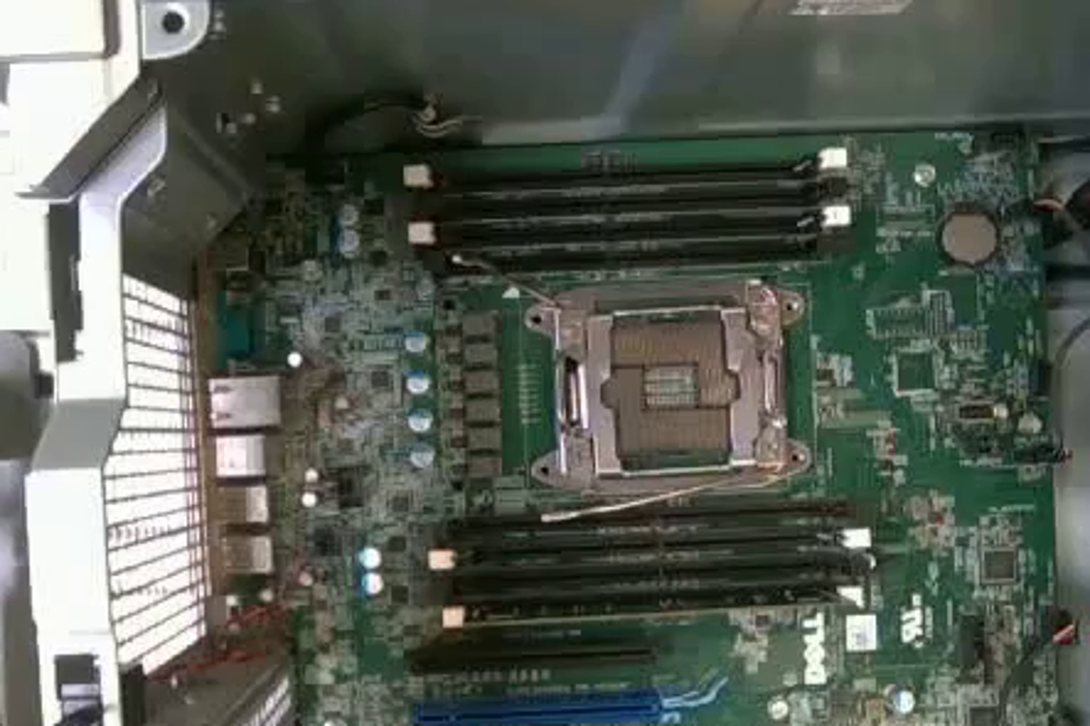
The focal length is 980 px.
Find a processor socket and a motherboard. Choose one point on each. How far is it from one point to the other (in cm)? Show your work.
Processor socket: at (668, 372), depth ≈ 35.5 cm
Motherboard: at (658, 441), depth ≈ 35.4 cm
Offset across the image ≈ 2.5 cm
Depth offset = 35.5 - 35.4 = 0.1 cm
Distance = √(offset across the image² + depth offset²) = √(2.5² + 0.1²) = 2.5 cm
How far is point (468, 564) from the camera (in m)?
0.351
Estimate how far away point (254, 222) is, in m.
0.355
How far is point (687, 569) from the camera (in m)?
0.354
